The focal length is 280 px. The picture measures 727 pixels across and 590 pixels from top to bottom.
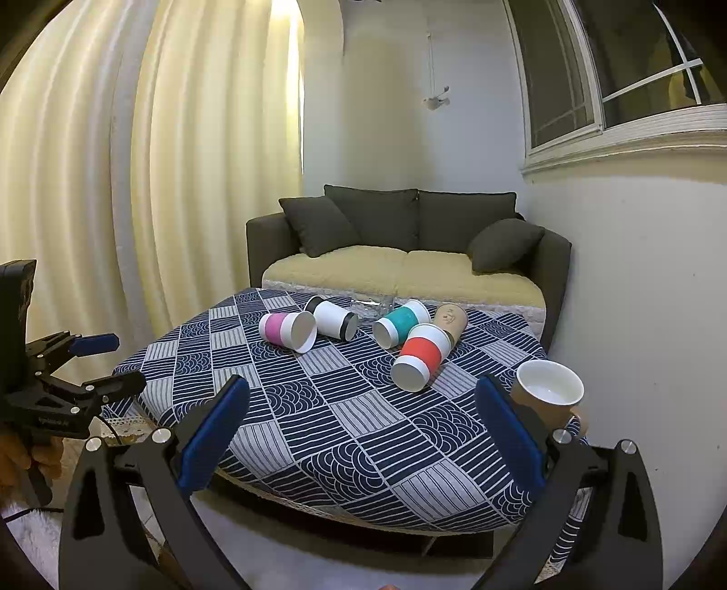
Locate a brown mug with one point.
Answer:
[546, 391]

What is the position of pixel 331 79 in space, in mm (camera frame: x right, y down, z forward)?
(-187, -1439, 1371)

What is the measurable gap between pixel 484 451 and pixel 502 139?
1621mm

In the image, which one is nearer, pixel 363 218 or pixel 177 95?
pixel 177 95

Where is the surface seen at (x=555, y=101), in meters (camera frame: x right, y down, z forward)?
(0.843, -0.868, 0.739)

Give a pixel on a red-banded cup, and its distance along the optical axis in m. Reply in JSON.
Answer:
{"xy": [418, 355], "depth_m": 0.375}

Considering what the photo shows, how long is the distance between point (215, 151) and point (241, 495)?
1.34 m

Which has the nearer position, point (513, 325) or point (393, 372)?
point (393, 372)

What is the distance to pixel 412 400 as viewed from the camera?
364mm

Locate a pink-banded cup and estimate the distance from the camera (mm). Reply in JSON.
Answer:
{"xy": [287, 330], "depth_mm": 456}

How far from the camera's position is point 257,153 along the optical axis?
1.32m

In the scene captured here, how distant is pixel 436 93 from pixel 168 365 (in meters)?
1.75

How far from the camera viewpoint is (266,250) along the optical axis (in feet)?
3.79

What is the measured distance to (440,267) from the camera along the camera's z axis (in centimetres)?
110.6

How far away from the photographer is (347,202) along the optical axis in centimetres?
145.1

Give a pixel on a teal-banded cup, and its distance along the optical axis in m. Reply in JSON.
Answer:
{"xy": [400, 323], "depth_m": 0.481}

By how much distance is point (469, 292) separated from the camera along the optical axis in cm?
90.8

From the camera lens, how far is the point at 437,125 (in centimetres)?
132.8

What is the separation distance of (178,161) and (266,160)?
0.67 meters

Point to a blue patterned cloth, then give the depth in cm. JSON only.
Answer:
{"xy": [363, 421], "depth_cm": 32.5}

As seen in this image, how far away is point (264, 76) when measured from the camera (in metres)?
1.16

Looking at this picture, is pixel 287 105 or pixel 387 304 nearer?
pixel 387 304

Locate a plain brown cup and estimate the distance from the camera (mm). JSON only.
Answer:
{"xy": [450, 318], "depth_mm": 480}
